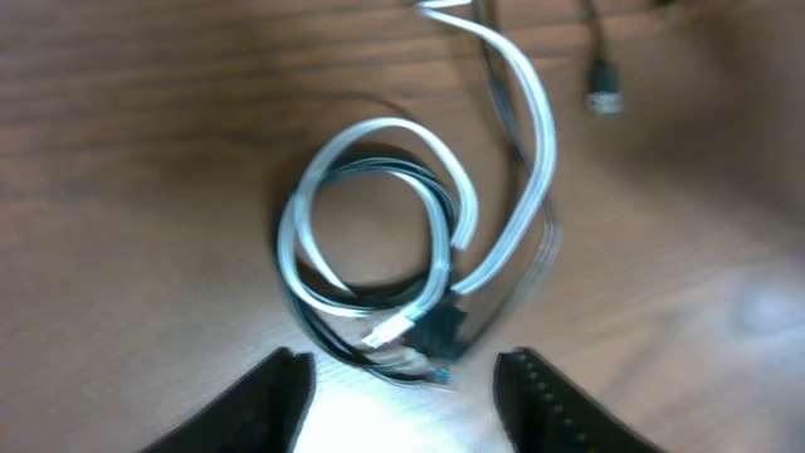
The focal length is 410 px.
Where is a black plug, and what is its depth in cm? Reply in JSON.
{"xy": [605, 98], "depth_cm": 27.0}
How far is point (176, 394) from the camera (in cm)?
19.2
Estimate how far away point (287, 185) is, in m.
0.209
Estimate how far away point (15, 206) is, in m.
0.176
